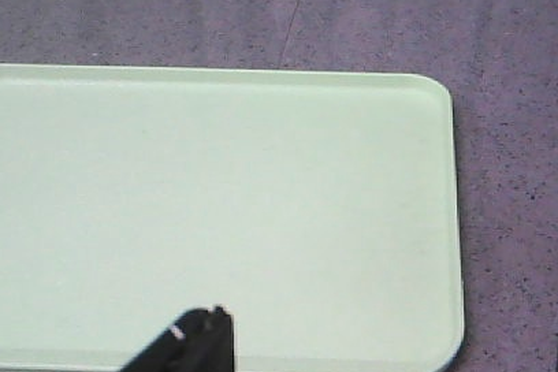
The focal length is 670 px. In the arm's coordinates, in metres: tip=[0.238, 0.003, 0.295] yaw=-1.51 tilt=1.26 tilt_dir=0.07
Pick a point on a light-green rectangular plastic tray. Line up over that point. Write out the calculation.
Light-green rectangular plastic tray: at (119, 197)
Where the gripper would land: below the image
Gap right in the image ~ -0.172 m
Gap up in the image ~ 0.245 m
Image right, in the arm's axes = (cos(yaw), sin(yaw)) = (cos(-1.51), sin(-1.51)) = (0.061, -0.998)
Image up, in the arm's axes = (-sin(yaw), cos(yaw)) = (0.998, 0.061)
Move = gap right * image right + gap up * image up = -0.172 * (0.061, -0.998) + 0.245 * (0.998, 0.061) = (0.234, 0.187) m
Goal = tip + move = (0.238, 0.003) + (0.234, 0.187) = (0.472, 0.190) m
Length of the move = sqrt(0.234**2 + 0.187**2) = 0.300 m
Lined up to begin with (within 0.02 m)? 0.300 >= 0.02, so no
